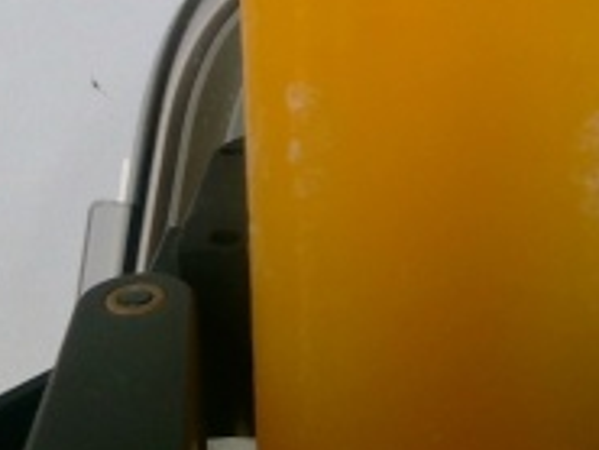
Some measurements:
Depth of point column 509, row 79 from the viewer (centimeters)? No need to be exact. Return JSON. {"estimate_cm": 7}
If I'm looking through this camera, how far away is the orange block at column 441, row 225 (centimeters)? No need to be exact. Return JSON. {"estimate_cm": 7}
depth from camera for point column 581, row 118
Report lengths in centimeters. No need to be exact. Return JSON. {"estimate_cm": 7}
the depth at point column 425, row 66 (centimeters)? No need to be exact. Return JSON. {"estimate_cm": 7}
